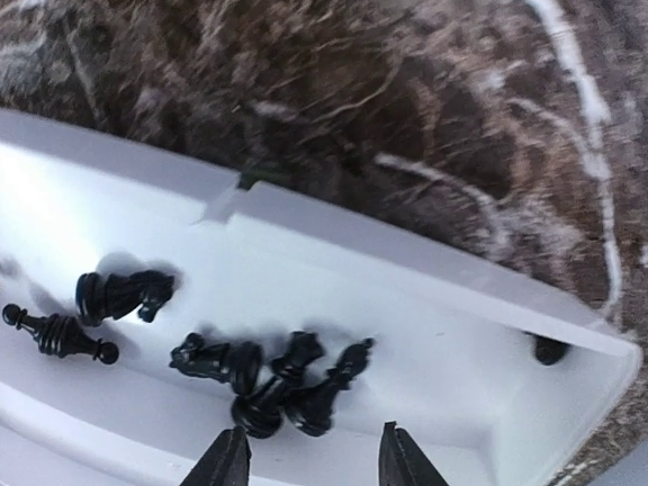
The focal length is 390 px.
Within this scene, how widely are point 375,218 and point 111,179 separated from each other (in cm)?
7.6

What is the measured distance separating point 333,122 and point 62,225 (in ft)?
0.31

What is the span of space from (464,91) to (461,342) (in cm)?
8.4

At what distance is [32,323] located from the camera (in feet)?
0.36

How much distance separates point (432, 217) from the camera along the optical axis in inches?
4.67

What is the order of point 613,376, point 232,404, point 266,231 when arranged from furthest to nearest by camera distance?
point 232,404 > point 613,376 > point 266,231

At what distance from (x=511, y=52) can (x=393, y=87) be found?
0.04m

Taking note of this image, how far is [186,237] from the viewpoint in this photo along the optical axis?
0.11 meters

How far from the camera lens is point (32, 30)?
0.09m

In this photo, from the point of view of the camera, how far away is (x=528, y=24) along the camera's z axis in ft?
0.33

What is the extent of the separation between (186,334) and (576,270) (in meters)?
0.15

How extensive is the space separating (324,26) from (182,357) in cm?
11.2

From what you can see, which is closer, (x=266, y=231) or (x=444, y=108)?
(x=266, y=231)

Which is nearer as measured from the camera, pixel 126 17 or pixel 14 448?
pixel 126 17

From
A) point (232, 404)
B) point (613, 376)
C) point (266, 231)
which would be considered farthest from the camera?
point (232, 404)

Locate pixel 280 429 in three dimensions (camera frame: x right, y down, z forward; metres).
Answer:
(-0.016, 0.068, 0.130)

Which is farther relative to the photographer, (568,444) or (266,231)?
(568,444)

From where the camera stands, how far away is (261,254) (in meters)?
0.11

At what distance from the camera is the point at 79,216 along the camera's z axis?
10.7 centimetres

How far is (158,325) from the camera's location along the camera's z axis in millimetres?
120

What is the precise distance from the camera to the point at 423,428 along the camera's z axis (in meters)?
0.14

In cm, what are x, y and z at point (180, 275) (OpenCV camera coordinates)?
(-4.5, 1.0, 11.5)

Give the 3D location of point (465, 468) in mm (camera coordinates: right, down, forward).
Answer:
(62, 97, 140)
